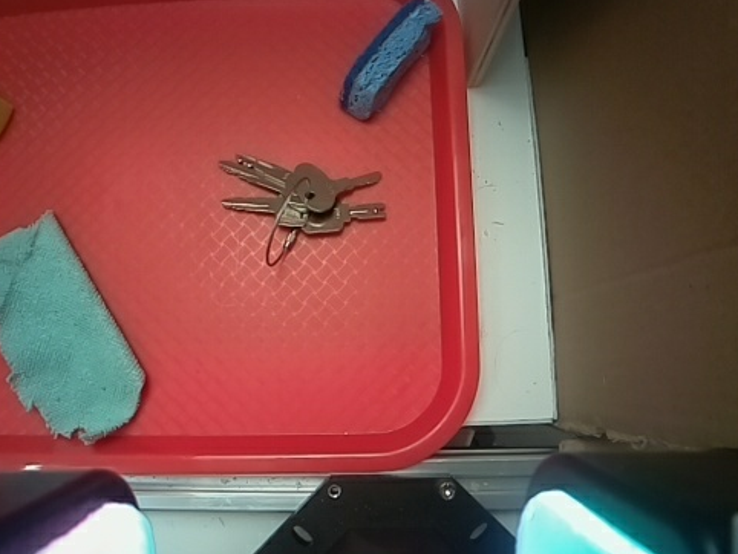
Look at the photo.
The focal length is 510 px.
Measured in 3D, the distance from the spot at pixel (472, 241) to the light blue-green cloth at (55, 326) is 9.4 inches.
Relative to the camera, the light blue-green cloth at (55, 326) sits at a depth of 10.4 inches.
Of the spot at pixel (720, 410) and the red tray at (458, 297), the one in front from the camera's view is the spot at pixel (720, 410).
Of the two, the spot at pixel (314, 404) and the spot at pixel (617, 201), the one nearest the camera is the spot at pixel (617, 201).
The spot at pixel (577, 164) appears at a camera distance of 10.4 inches.
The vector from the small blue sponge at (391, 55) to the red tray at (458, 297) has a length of 5.5 inches.
